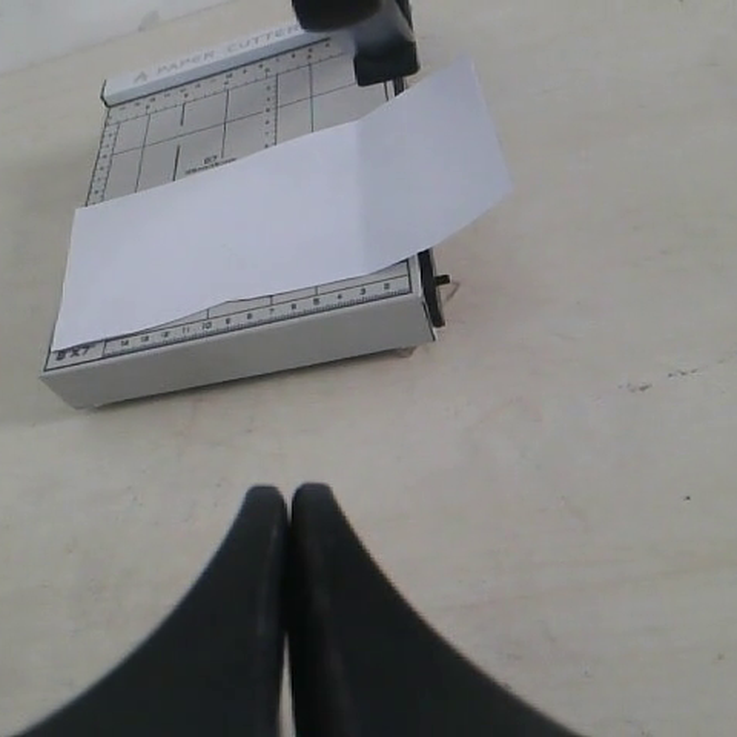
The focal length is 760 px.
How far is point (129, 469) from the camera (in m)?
0.34
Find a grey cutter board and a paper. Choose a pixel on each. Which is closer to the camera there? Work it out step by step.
Grey cutter board: pixel (254, 92), depth ≈ 42.8 cm
Paper: pixel (338, 203), depth ≈ 34.9 cm
Comparison: 34.9 < 42.8
Answer: paper
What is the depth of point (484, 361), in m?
0.32
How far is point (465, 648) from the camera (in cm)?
25.5
